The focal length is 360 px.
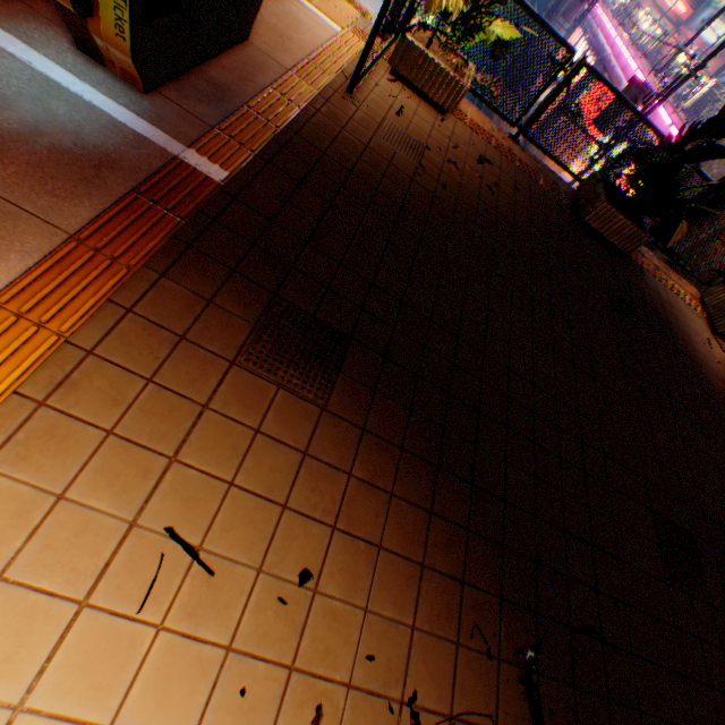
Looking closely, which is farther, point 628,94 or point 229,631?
point 628,94

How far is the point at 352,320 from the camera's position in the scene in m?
2.60

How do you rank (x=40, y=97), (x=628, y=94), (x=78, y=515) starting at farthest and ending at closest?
(x=628, y=94) → (x=40, y=97) → (x=78, y=515)

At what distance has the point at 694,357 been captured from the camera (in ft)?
18.2

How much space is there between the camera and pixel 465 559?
2170mm

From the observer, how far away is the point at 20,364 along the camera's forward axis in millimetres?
1571

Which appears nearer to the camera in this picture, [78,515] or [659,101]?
[78,515]

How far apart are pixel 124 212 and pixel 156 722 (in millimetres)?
2412

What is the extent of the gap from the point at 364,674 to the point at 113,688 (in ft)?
3.30

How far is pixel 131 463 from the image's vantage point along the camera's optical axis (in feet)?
5.27

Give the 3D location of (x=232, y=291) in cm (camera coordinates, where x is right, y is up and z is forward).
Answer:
(-80, 44, 224)

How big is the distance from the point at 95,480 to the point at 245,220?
1834 mm

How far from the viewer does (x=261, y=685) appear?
148cm

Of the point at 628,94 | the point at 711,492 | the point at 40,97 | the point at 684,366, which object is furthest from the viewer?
the point at 628,94

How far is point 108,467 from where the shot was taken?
156 centimetres

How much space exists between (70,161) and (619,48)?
30329 mm

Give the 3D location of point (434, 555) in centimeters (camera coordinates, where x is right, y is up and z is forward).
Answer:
(41, -111, 209)

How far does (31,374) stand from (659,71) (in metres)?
25.9

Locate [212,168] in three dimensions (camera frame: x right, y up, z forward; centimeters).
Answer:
(-107, 139, 259)

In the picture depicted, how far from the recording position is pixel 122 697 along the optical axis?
129 cm

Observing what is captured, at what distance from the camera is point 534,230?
4.82m

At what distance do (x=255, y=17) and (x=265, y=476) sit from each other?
14.0ft
